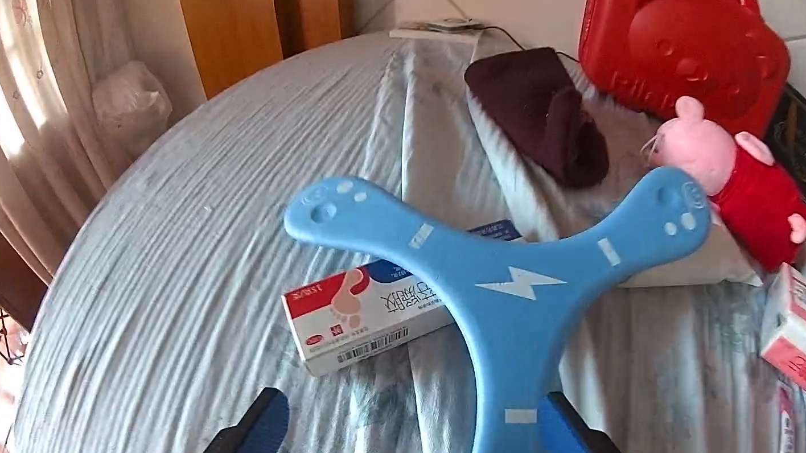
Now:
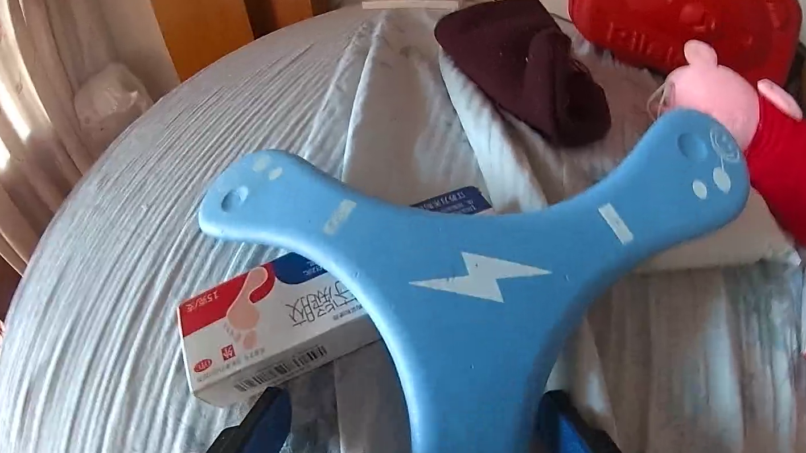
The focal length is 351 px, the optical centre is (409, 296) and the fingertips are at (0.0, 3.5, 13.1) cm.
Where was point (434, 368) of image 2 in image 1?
[492, 342]
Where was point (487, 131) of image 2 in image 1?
[513, 173]
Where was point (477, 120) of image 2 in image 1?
[505, 163]
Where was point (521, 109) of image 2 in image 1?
[539, 156]
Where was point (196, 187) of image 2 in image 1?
[262, 196]
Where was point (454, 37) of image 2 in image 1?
[482, 84]
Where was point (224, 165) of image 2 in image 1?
[292, 181]
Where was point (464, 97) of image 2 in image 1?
[492, 140]
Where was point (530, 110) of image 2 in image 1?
[546, 158]
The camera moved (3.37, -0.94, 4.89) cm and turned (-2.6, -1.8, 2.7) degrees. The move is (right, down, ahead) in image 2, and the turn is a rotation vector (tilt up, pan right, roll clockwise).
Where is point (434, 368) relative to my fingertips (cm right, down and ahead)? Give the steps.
Match in image 1: (492, 342)
Lens distortion: small
Corrected for the turn = (492, 342) rotated by (2.6, 1.8, -2.7) degrees = (505, 322)
Disparity in x = 505 - 434 = 71 px
Pixels from centre = 505 - 409 = 96 px
Depth = (focal length × move right - pixels from centre × move ahead) / disparity = (351 × 3.37 - 96 × 4.89) / 71 = (1182.87 - 469.44) / 71 = 713.43 / 71 = 10.0 cm
Right of the camera = (x - centre x) × depth / focal length = (434 - 409) × 10.0 / 351 = 0.7 cm
Down from the camera = (y - centre y) × depth / focal length = (368 - 296) × 10.0 / 351 = 2.1 cm
Offset = (right, down, depth) - fingertips = (0.7, 2.1, 10.0) - (0.0, 3.5, 13.1) = (0.7, -1.4, -3.1) cm
Would closing now pinch that exact spot? no
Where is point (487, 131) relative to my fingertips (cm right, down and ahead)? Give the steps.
Match in image 1: (513, 173)
Lens distortion: noticeable, but triangulation still works here
Corrected for the turn = (513, 173) rotated by (2.6, 1.8, -2.7) degrees = (521, 148)
Disparity in x = 521 - 487 = 34 px
Pixels from centre = 521 - 409 = 112 px
Depth = (focal length × move right - pixels from centre × move ahead) / disparity = (351 × 3.37 - 112 × 4.89) / 34 = (1182.87 - 547.68) / 34 = 635.19 / 34 = 18.7 cm
Right of the camera ≈ 4.6 cm
Down from the camera ≈ -9.8 cm
Offset = (right, down, depth) - fingertips = (4.6, -9.8, 18.7) - (0.0, 3.5, 13.1) = (4.6, -13.3, 5.6) cm
Would closing now pinch that exact spot? no
